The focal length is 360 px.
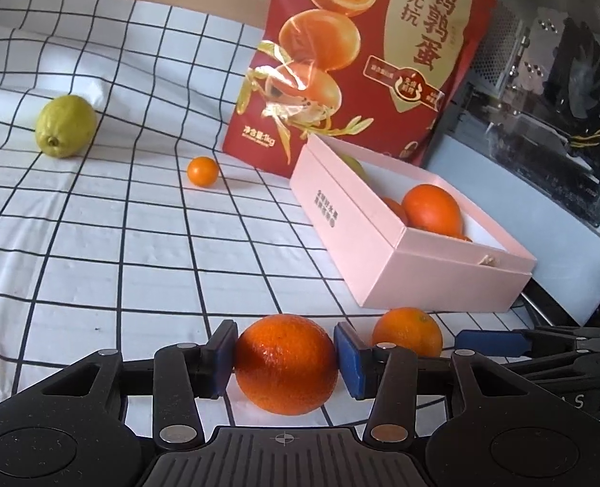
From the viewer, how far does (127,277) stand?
0.619 ft

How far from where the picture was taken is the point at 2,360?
0.109 metres

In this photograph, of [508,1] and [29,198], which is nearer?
[29,198]

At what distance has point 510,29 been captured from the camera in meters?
0.373

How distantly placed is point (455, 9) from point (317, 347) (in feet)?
1.459

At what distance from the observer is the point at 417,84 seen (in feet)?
1.250

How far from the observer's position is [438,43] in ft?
1.184

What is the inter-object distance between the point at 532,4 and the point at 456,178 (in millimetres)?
278

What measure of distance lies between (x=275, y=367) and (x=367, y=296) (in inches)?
5.38

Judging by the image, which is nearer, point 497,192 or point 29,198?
point 29,198

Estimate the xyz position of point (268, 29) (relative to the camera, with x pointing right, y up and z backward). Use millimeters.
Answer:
(-33, 243, -353)

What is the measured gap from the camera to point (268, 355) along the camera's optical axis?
0.399ft

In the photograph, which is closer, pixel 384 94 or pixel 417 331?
pixel 417 331

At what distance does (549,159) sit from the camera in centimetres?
36.5

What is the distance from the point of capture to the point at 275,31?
13.78 inches

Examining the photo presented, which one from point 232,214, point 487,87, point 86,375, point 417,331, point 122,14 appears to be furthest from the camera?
point 487,87

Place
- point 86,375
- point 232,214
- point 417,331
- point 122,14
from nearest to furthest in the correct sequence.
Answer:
point 86,375 < point 417,331 < point 232,214 < point 122,14

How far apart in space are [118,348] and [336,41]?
0.357m

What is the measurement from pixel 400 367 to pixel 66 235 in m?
0.209

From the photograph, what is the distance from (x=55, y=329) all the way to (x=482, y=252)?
291 mm

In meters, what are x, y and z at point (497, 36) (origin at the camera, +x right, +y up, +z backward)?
(0.292, 0.301, -0.400)

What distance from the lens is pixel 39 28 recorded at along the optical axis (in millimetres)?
289

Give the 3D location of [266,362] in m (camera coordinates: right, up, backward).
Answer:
(-0.011, -0.042, -0.121)
